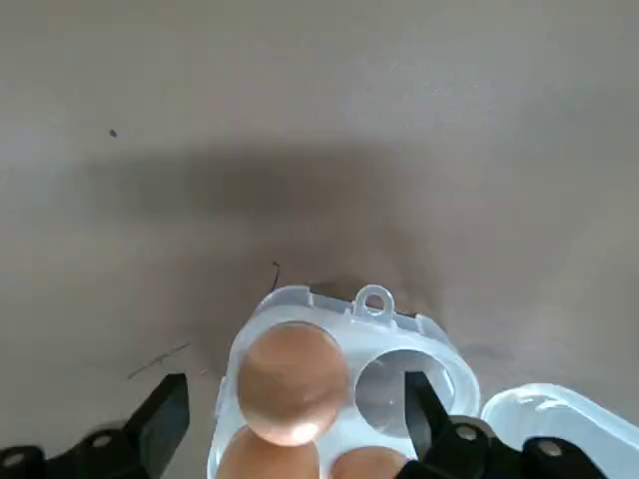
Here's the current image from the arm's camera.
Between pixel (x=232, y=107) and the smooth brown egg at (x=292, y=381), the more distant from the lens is pixel (x=232, y=107).
